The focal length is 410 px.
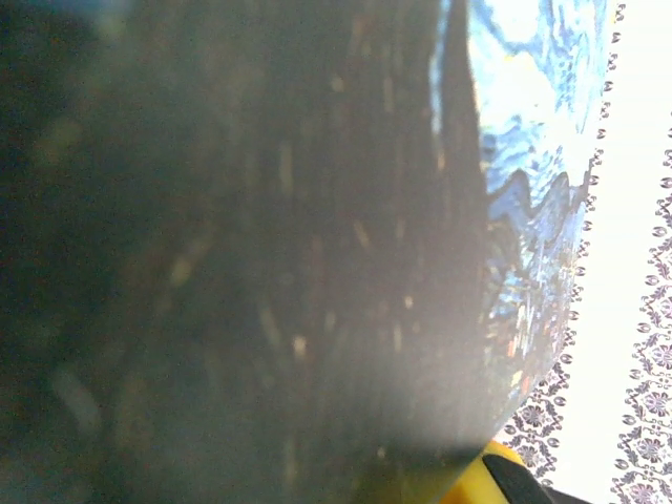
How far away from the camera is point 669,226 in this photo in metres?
0.492

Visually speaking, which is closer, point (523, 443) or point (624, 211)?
point (624, 211)

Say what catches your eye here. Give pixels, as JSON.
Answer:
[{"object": "box lid", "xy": [536, 158]}]

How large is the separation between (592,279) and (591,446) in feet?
0.720

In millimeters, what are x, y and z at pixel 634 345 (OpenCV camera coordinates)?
(382, 113, 510)

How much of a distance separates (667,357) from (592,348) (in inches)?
3.01

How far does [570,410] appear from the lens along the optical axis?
0.547 metres

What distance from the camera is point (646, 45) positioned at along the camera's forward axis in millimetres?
502

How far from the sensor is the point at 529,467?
0.573m

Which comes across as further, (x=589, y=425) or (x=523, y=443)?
(x=523, y=443)

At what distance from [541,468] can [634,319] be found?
23.9 centimetres

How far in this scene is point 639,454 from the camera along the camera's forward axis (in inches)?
20.08

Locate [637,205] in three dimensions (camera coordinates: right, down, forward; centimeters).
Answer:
(38.4, -6.3, 50.8)

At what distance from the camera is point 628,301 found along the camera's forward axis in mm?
514

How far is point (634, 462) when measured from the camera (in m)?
0.513

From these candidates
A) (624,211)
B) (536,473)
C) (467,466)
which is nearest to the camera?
(467,466)

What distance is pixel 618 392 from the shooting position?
519mm

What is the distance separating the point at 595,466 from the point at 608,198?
349 mm
